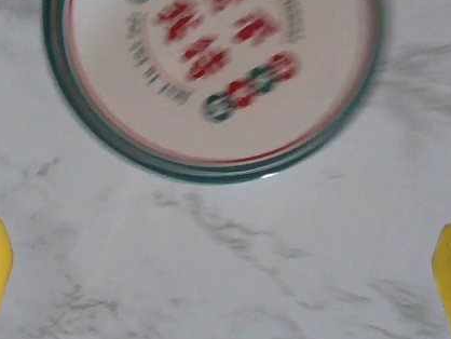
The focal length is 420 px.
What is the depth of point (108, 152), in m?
0.260
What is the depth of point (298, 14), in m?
0.248
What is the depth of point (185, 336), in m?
0.244
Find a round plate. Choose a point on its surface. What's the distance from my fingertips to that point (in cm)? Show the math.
Where the fingertips would meet: at (222, 243), depth ≈ 9.5 cm
Round plate: at (214, 15), depth ≈ 24.9 cm
Ahead = object depth - fingertip depth = 24.9 - 9.5 = 15.4 cm
Right of the fingertips ≈ -0.4 cm
Down from the fingertips ≈ -8.6 cm
Distance = √(ahead² + right² + down²) = √(15.4² + (-0.4)² + (-8.6)²) = 17.6 cm
